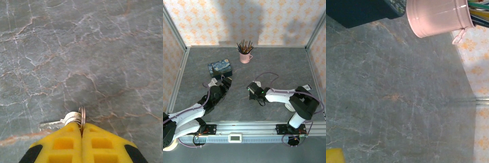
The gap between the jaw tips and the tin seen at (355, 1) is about 0.16 metres.
